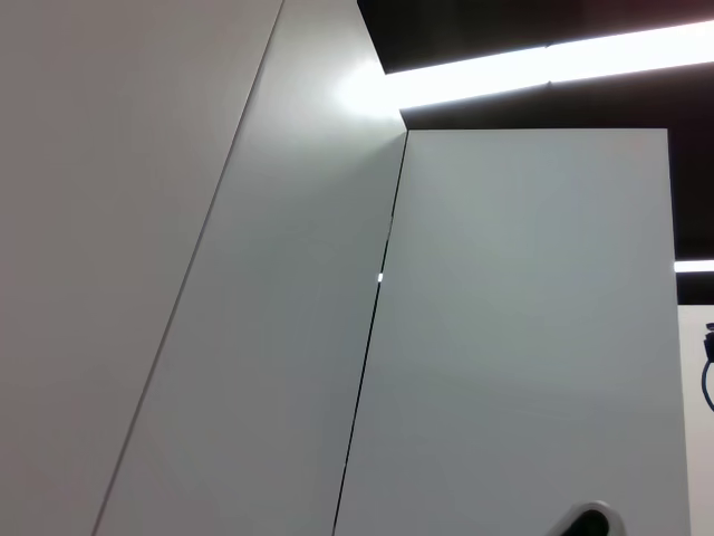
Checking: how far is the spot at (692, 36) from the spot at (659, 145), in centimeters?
133.0 cm
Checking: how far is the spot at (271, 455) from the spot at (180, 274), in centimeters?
25.3 cm
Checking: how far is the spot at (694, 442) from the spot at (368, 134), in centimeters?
138.5 cm
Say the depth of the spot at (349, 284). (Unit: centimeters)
91.5 cm
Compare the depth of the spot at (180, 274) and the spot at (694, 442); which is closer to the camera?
the spot at (180, 274)
